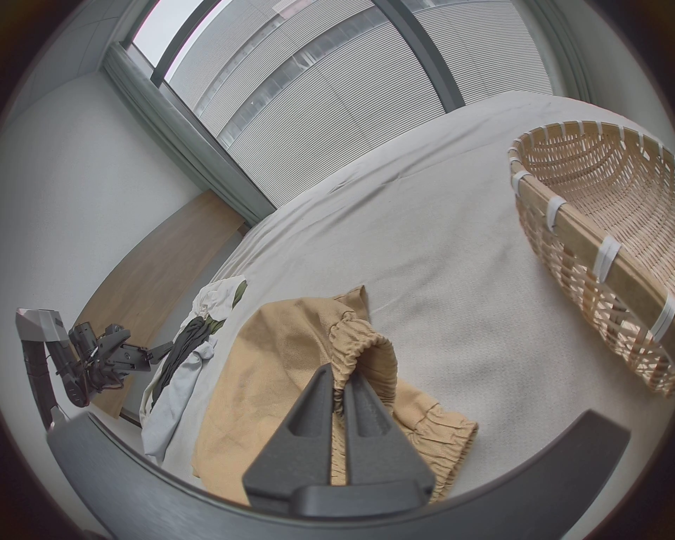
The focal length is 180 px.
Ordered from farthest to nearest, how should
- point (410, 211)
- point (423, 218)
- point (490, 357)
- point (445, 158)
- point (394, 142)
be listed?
1. point (394, 142)
2. point (445, 158)
3. point (410, 211)
4. point (423, 218)
5. point (490, 357)

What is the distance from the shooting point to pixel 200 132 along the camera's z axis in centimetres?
90.8

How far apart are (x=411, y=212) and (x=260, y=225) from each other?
3.668 feet

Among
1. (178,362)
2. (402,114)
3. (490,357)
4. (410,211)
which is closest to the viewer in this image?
(490,357)

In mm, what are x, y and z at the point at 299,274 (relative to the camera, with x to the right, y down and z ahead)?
(-70, 6, 340)

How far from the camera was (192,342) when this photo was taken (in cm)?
40.2

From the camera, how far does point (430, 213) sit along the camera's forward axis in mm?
229

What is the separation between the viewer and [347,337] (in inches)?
3.05

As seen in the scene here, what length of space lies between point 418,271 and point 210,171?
57.46 inches

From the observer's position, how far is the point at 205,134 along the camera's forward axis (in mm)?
943

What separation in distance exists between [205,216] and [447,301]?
1.427 m

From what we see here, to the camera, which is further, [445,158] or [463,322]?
[445,158]

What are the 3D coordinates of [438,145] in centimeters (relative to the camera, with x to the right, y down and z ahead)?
(26.7, -32.7, 37.7)

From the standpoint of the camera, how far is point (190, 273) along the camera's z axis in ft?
2.914

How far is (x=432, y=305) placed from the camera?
0.144 metres

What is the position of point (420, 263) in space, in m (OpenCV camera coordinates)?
(0.090, -0.008, 0.183)

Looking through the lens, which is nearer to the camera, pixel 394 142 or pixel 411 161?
pixel 411 161

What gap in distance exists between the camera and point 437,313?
137 millimetres

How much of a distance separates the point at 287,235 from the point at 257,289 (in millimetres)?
215

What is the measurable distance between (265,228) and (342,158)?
64.9cm

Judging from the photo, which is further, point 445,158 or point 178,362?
point 178,362

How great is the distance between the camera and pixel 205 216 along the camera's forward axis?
3.512 ft

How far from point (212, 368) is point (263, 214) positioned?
3.934 ft
